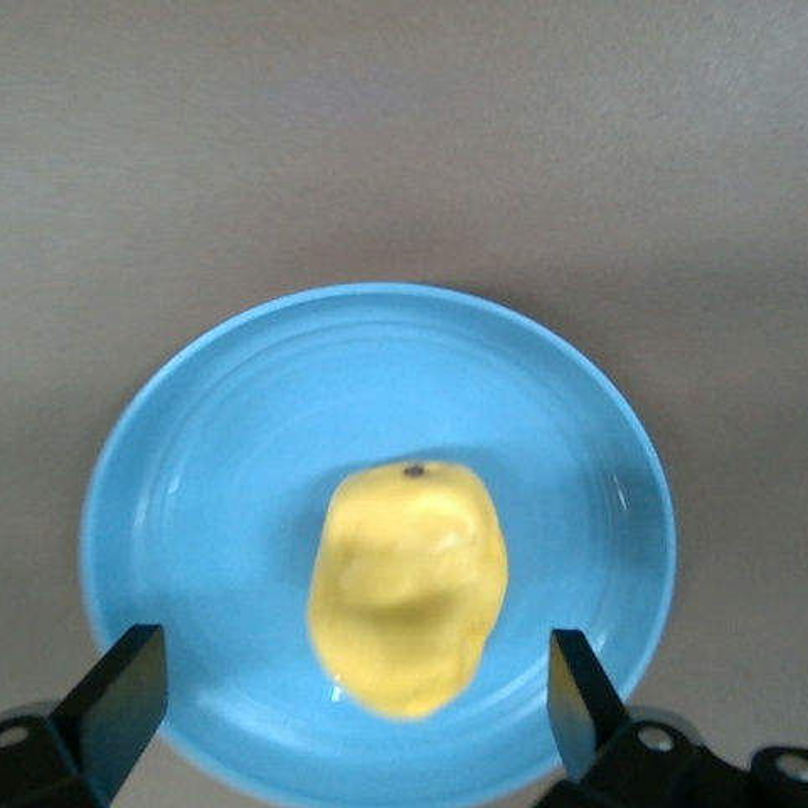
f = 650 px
fingertip-to-light-blue plate at <329, 382> distance	0.089 m
